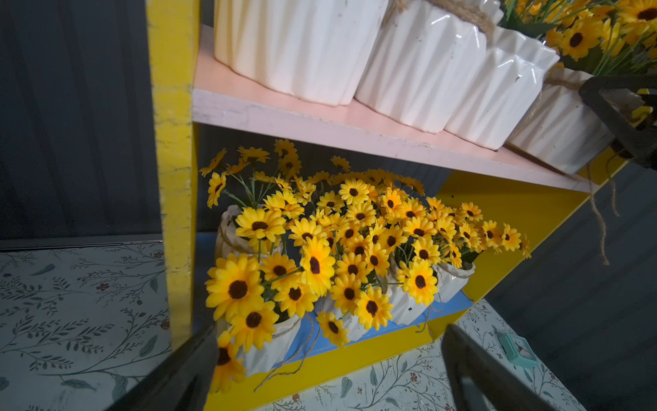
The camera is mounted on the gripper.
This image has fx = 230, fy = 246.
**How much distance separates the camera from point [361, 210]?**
0.289 m

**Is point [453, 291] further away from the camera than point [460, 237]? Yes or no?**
yes

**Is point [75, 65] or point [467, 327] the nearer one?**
point [75, 65]

